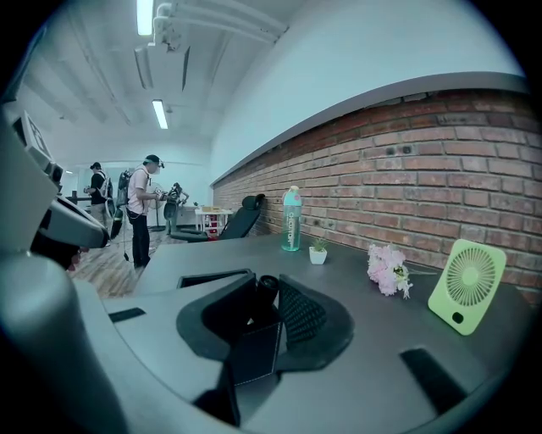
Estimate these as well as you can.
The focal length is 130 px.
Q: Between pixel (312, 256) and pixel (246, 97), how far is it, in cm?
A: 207.4 cm
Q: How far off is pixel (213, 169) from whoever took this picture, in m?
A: 3.242 m
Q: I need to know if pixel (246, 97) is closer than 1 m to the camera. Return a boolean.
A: false
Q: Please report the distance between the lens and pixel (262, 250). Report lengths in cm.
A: 53.6 cm
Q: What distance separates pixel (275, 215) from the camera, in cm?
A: 112.2 cm
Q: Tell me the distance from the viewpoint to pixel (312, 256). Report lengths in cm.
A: 42.4 cm
